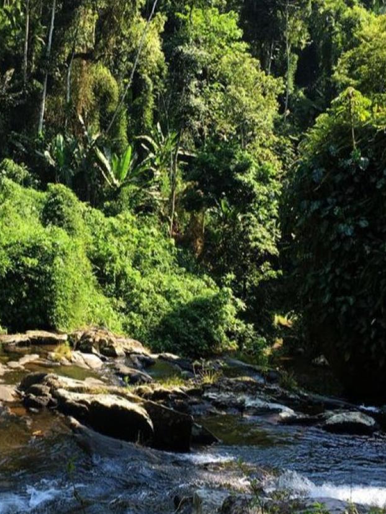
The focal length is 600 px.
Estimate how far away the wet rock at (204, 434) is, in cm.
655.9
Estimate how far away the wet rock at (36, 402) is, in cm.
686.3
